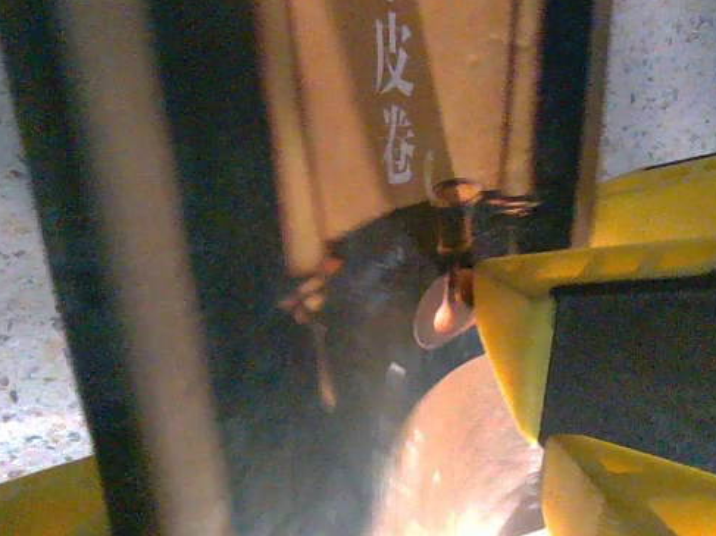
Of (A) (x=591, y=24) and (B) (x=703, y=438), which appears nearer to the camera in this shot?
(B) (x=703, y=438)

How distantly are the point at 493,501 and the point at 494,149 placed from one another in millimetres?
115

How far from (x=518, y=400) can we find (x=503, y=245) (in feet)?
0.181

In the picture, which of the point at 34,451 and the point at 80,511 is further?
the point at 34,451

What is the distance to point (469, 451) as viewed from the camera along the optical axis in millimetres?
178

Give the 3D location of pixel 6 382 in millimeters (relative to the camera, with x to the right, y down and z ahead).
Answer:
(-74, 24, 122)

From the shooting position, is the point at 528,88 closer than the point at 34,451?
No

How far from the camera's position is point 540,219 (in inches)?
6.39

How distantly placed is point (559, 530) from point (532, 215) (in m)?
0.096

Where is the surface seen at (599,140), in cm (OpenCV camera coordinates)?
(7.2, -3.8, 16.8)

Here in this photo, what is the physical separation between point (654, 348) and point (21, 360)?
0.124 metres

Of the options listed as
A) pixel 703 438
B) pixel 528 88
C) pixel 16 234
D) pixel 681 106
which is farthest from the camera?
pixel 681 106

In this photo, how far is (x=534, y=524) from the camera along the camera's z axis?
20.2 cm

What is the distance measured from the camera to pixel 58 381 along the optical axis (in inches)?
4.98

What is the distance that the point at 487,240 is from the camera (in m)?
0.160

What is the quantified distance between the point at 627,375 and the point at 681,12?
0.131 meters

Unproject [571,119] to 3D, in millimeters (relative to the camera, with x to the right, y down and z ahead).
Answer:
(62, -43, 163)

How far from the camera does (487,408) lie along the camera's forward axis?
6.96 inches

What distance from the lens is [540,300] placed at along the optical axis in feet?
0.343

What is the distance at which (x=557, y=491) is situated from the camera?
0.086 metres

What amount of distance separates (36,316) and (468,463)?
0.420 feet

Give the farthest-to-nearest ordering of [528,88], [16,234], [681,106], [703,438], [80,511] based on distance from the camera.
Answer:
[681,106] → [528,88] → [16,234] → [703,438] → [80,511]

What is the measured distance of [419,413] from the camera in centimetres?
16.9
